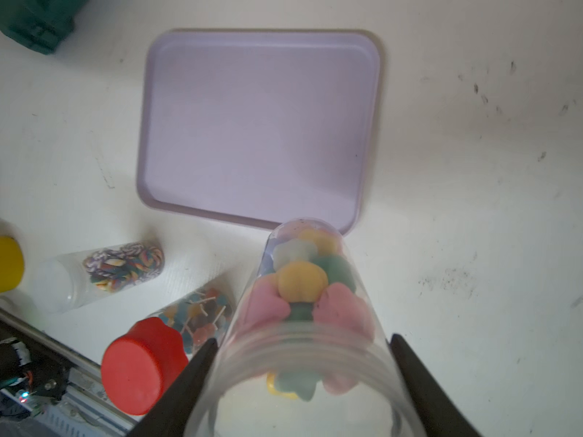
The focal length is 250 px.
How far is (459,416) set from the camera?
2.43 inches

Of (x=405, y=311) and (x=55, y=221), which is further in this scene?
(x=55, y=221)

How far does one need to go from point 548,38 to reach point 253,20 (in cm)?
32.1

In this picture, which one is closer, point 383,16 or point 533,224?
point 533,224

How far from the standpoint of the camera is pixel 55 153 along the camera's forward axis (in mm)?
394

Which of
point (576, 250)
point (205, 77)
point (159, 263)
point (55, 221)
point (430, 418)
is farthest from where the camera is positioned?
point (55, 221)

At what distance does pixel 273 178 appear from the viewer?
306mm

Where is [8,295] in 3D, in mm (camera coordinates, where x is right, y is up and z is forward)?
(-487, -123, 433)

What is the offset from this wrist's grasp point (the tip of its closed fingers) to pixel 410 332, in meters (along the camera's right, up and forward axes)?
(0.134, -0.074, 0.186)

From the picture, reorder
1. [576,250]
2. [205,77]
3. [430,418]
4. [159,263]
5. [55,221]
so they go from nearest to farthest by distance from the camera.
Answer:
[430,418], [576,250], [205,77], [159,263], [55,221]

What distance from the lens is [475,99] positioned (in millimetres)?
256

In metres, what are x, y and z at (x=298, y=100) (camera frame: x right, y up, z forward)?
(0.009, 0.134, 0.294)

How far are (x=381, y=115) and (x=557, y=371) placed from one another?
310 millimetres

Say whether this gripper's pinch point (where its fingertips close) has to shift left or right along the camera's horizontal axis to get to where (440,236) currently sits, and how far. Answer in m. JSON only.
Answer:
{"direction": "right", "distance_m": 0.163}

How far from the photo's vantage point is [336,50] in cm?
28.2

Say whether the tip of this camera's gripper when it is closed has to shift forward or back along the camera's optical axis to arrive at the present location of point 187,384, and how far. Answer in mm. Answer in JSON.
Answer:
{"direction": "back", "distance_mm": 24}

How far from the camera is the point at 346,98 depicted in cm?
28.2

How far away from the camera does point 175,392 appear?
0.069 metres

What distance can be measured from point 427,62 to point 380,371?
308 millimetres

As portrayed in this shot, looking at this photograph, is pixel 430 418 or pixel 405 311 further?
pixel 405 311

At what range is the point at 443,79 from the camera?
0.860 ft

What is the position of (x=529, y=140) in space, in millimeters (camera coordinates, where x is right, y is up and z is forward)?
(245, 75, 246)

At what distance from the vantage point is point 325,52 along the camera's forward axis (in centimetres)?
28.5

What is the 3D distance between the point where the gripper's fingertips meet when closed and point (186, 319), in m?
0.205

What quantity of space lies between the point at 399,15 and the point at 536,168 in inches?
8.31

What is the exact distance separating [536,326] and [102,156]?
585mm

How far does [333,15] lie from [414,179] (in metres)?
0.203
